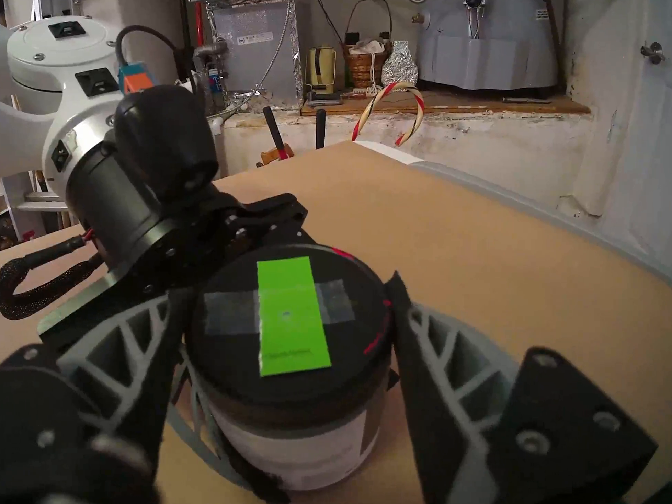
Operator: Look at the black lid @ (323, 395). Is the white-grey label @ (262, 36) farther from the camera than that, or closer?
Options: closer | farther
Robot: farther
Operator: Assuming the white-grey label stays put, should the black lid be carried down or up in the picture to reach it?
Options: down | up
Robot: up
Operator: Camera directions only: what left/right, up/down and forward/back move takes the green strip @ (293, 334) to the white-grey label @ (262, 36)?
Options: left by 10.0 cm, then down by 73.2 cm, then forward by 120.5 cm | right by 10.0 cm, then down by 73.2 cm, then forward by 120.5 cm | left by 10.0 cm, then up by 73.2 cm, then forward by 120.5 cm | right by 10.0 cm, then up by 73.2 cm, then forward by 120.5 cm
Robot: left by 10.0 cm, then up by 73.2 cm, then forward by 120.5 cm
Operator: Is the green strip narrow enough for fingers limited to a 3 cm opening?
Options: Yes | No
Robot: Yes
